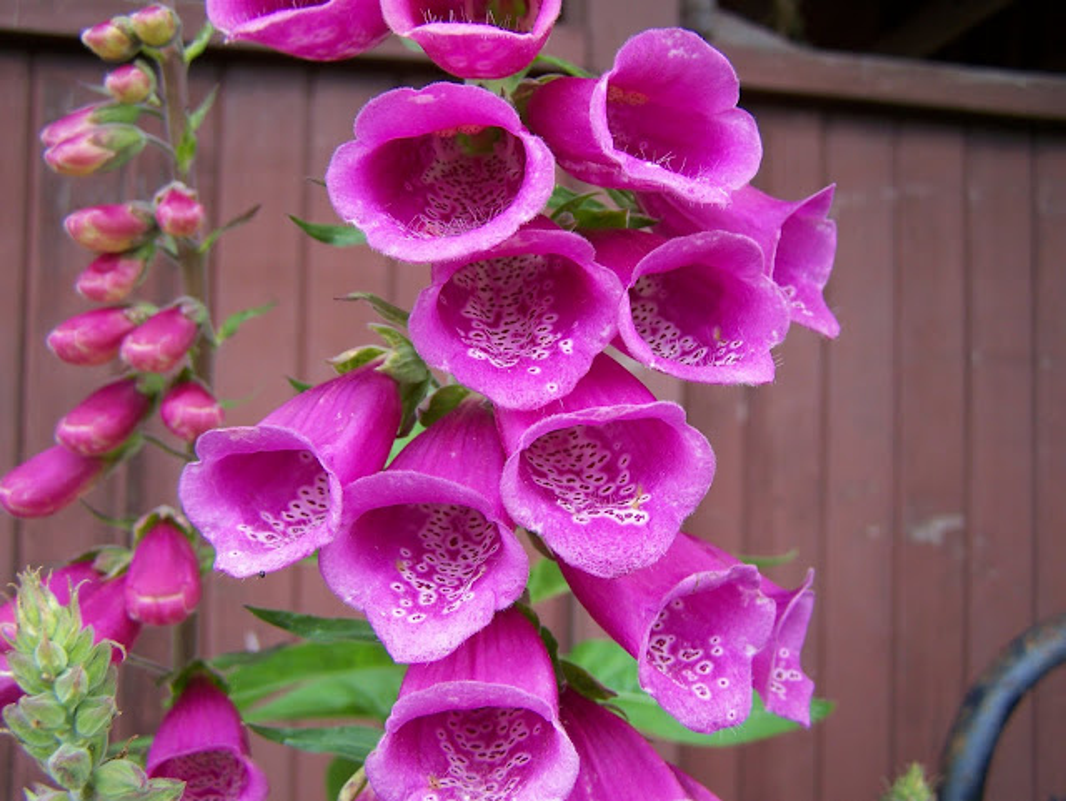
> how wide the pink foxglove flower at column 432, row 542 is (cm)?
3.1cm
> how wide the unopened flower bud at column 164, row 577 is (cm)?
1.4cm
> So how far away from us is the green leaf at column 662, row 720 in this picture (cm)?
31.0cm
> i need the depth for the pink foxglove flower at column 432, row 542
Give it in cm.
21.5cm
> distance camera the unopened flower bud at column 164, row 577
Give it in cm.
24.7cm
